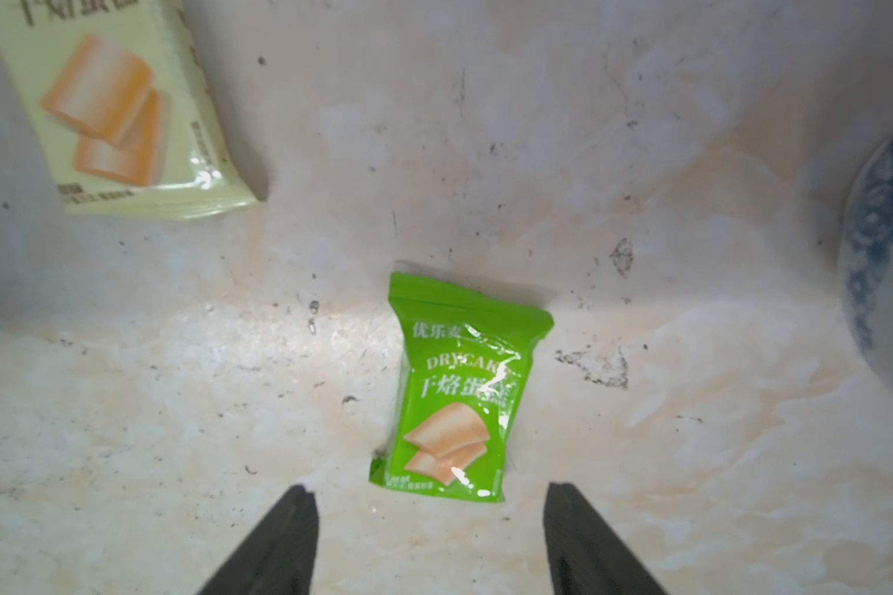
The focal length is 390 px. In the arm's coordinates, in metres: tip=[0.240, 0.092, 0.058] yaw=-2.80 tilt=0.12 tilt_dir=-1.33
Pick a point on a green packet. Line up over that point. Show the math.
Green packet: pixel (470, 335)
Going straight down, the gripper lands at: (448, 393)
Error right in the picture ≈ 0.008 m
Error up in the picture ≈ 0.019 m
Picture right, in the arm's axes = (cos(yaw), sin(yaw)) = (cos(-2.80), sin(-2.80)) = (-0.942, -0.335)
Picture up, in the arm's axes = (-sin(yaw), cos(yaw)) = (0.335, -0.942)
Move = error right × picture right + error up × picture up = 0.008 × (-0.942, -0.335) + 0.019 × (0.335, -0.942) = (-0.001, -0.021) m
New position = tip + move = (0.240, 0.092) + (-0.001, -0.021) = (0.239, 0.071) m
Length of the move = √((-0.001)² + (-0.021)²) = 0.021 m
Lined up before moving (within 0.02 m)? 0.021 ≥ 0.02, so no
